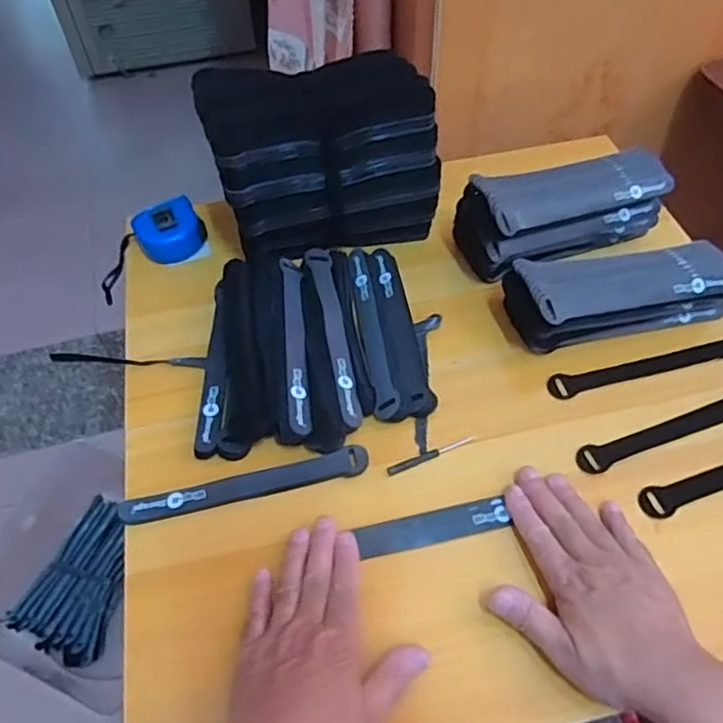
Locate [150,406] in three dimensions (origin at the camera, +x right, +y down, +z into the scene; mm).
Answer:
(-190, 40, 558)

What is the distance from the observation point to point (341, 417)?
51.5cm

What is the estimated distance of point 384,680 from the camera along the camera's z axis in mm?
400

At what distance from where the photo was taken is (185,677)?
41.2 cm

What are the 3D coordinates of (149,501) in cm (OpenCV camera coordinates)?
(-17.0, 11.2, 49.8)

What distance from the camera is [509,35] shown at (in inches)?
28.80

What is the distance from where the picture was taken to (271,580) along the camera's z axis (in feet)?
1.500

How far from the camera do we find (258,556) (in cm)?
46.7

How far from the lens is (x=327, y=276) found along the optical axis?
0.603m

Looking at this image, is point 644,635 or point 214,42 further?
point 214,42

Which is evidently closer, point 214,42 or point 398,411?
point 398,411

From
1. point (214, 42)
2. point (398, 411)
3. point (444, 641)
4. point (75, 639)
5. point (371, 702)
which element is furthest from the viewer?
point (214, 42)

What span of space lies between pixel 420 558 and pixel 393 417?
0.382 feet

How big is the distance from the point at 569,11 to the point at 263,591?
70.8 centimetres

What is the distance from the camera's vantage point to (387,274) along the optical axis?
2.059ft

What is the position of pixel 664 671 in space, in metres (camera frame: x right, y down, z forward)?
(0.183, 0.187, 0.374)

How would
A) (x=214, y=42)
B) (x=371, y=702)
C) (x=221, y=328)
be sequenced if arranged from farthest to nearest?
(x=214, y=42)
(x=221, y=328)
(x=371, y=702)

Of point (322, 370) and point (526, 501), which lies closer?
point (526, 501)

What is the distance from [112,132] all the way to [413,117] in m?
1.588

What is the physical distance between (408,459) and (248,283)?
23.2 cm

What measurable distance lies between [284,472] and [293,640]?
5.57 inches

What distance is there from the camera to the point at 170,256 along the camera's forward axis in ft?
2.191

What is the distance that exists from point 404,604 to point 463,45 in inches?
24.19
